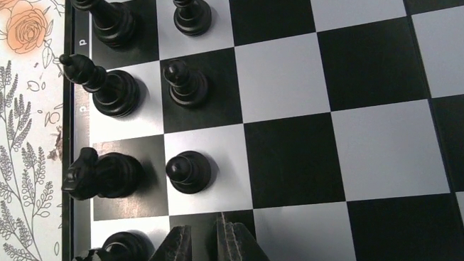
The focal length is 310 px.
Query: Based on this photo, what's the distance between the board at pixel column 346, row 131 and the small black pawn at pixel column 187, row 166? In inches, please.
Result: Best guess: 2.3 inches.
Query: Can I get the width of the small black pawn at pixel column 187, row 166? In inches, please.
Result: Around 0.6 inches, I'd say.
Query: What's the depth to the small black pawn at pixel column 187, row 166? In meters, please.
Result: That's 0.105 meters.
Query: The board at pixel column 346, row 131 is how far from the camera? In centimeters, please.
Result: About 10.8 centimeters from the camera.
